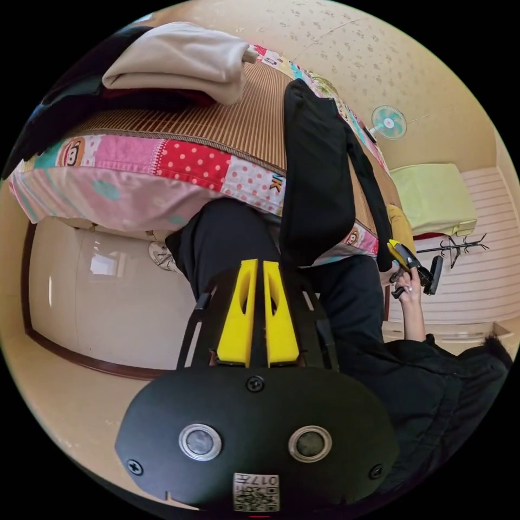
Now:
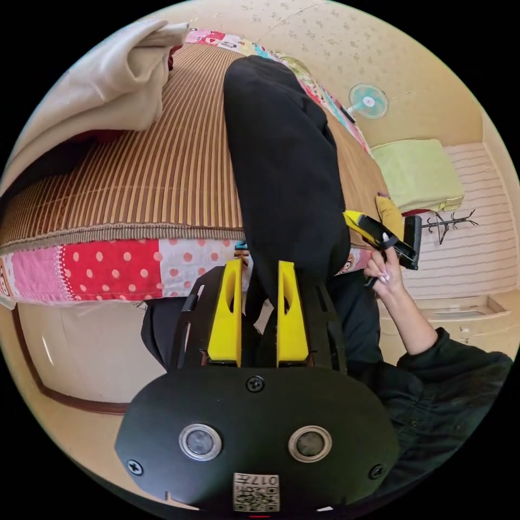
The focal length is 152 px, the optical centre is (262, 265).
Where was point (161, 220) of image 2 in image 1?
[235, 147]
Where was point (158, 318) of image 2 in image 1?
[206, 212]
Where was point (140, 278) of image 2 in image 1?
[213, 169]
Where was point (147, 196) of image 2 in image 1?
[229, 135]
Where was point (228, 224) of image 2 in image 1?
[270, 162]
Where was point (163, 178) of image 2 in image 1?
[238, 132]
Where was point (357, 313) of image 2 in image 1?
[362, 289]
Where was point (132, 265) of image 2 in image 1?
[212, 161]
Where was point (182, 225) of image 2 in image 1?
[246, 153]
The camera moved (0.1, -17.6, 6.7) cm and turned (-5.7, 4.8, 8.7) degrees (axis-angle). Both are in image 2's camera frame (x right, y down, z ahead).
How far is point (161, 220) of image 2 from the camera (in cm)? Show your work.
Same point in image 1: (235, 147)
Lens distortion: too large to triangulate
Depth ~ 12.8 cm
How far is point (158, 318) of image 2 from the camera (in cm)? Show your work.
Same point in image 1: (206, 212)
Lens distortion: too large to triangulate
Depth ~ 17.2 cm
